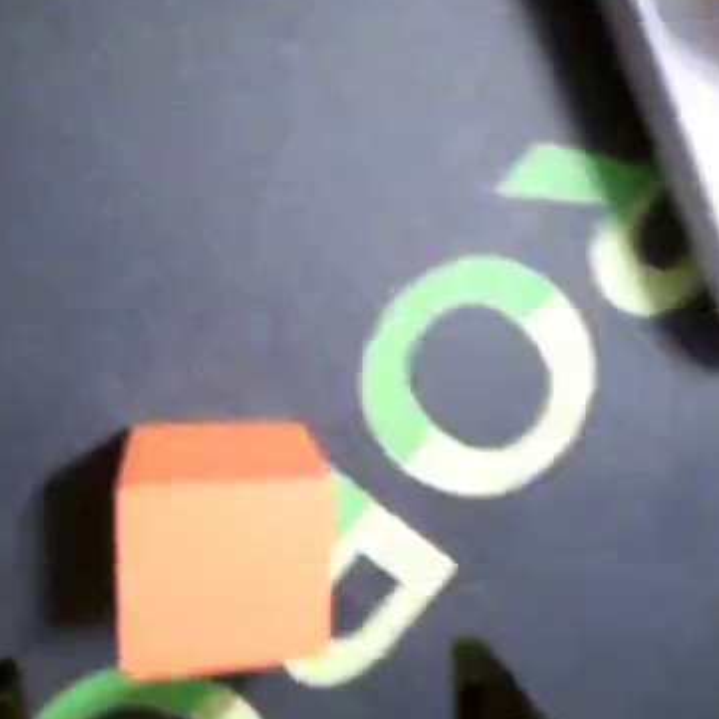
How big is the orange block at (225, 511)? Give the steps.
Actual size ~ 3.6 cm
Edge pixels: (225, 423), (225, 670)
Size in the image = 670 - 423 = 247 px
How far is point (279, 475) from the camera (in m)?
0.09
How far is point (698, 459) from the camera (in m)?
0.14
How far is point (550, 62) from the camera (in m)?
0.11
